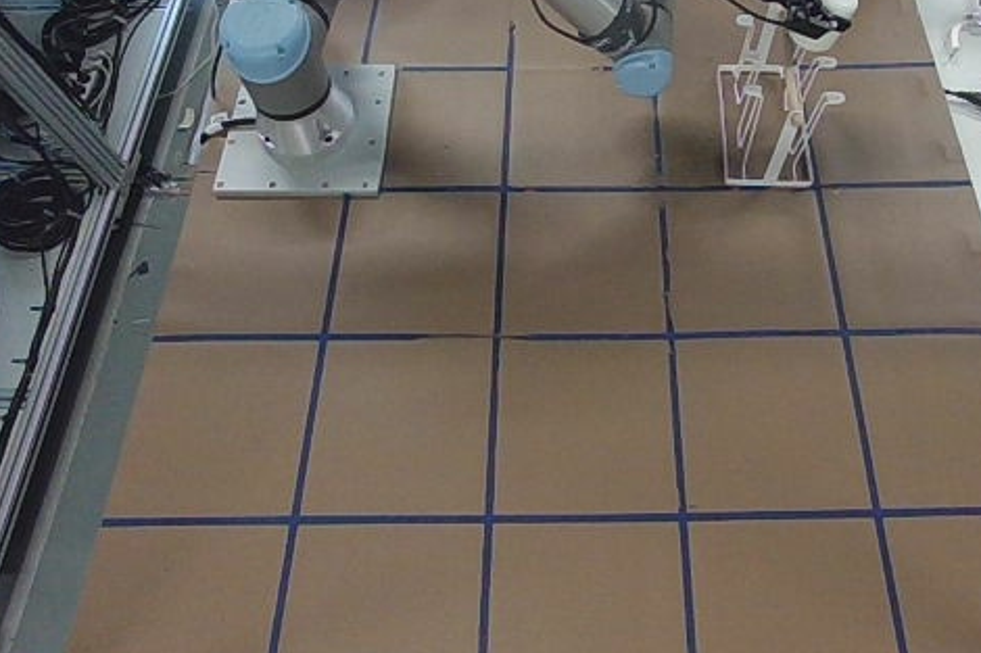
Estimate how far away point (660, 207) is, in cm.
116.0
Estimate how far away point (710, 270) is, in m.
1.111
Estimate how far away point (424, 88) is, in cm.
127.9
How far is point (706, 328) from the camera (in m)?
1.064
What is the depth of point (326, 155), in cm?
119.2
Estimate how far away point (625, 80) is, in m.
1.000
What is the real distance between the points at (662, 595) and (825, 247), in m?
0.531
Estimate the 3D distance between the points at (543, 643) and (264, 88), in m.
0.796
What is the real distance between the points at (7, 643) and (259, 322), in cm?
116.3
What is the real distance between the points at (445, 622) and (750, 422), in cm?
44.3
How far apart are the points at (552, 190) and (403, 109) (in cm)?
29.2
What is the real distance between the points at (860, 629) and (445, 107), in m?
0.931
